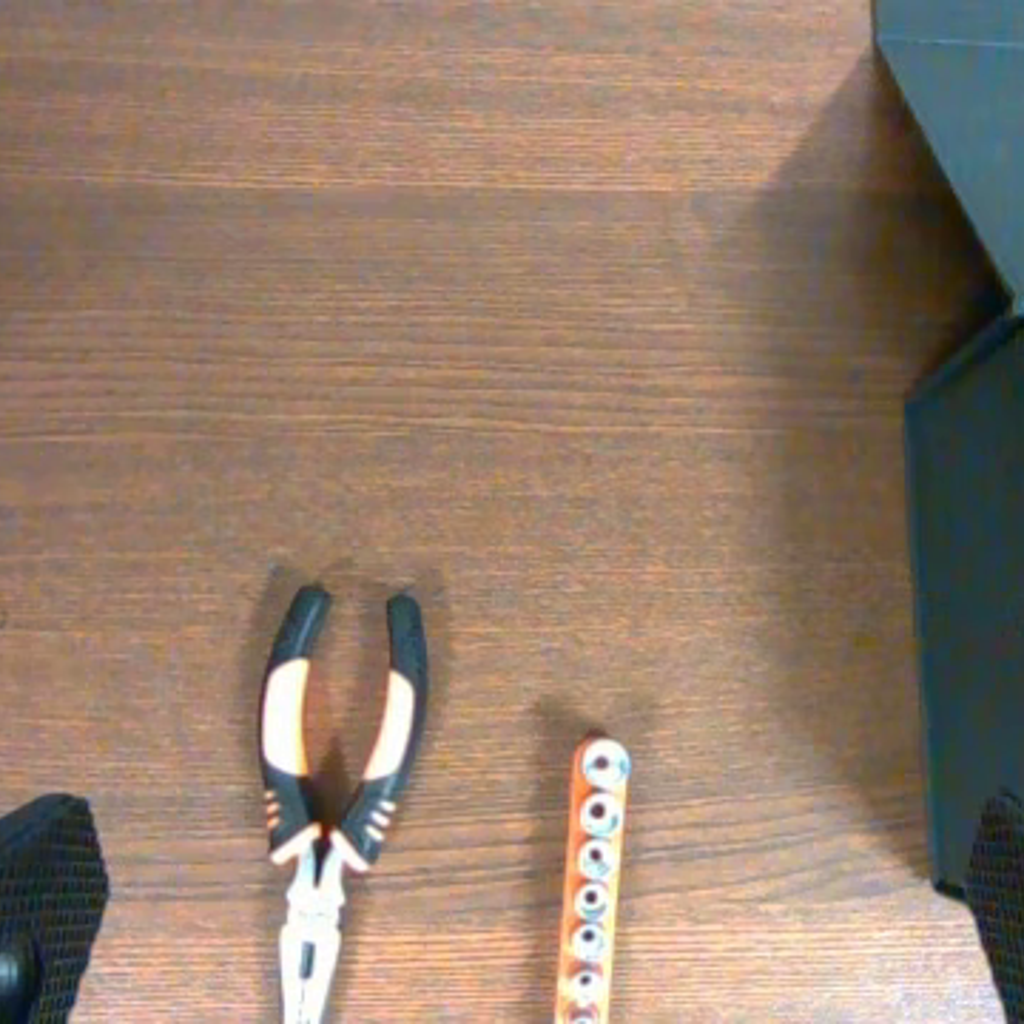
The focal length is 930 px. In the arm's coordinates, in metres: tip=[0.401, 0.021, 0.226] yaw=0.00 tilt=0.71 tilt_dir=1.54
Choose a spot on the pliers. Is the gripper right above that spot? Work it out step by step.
Pliers: at (342, 849)
Going straight down, the gripper lands at: (518, 775)
Gap right in the picture ≈ -0.057 m
Gap up in the picture ≈ -0.023 m
Picture right, in the arm's axes = (cos(yaw), sin(yaw)) = (cos(0.00), sin(0.00)) = (1.000, 0.000)
Picture up, in the arm's axes = (-sin(yaw), cos(yaw)) = (0.000, 1.000)
Move = gap right * picture right + gap up * picture up = -0.057 * (1.000, 0.000) + (-0.023) * (0.000, 1.000) = (-0.057, -0.023) m
New position = tip + move = (0.401, 0.021) + (-0.057, -0.023) = (0.344, -0.002) m
Distance to move = sqrt((-0.057)^2 + (-0.023)^2) = 0.061 m
Lined up (within 0.02 m)? 0.061 >= 0.02, so no
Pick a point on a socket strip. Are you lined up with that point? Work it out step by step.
Socket strip: at (601, 758)
Going straight down, the gripper lands at: (518, 775)
Gap right in the picture ≈ 0.028 m
Gap up in the picture ≈ 0.007 m
Picture right, in the arm's axes = (cos(yaw), sin(yaw)) = (cos(0.00), sin(0.00)) = (1.000, 0.000)
Picture up, in the arm's axes = (-sin(yaw), cos(yaw)) = (0.000, 1.000)
Move = gap right * picture right + gap up * picture up = 0.028 * (1.000, 0.000) + 0.007 * (0.000, 1.000) = (0.028, 0.007) m
New position = tip + move = (0.401, 0.021) + (0.028, 0.007) = (0.429, 0.028) m
Distance to move = sqrt(0.028^2 + 0.007^2) = 0.029 m
Lined up (within 0.02 m)? 0.029 >= 0.02, so no
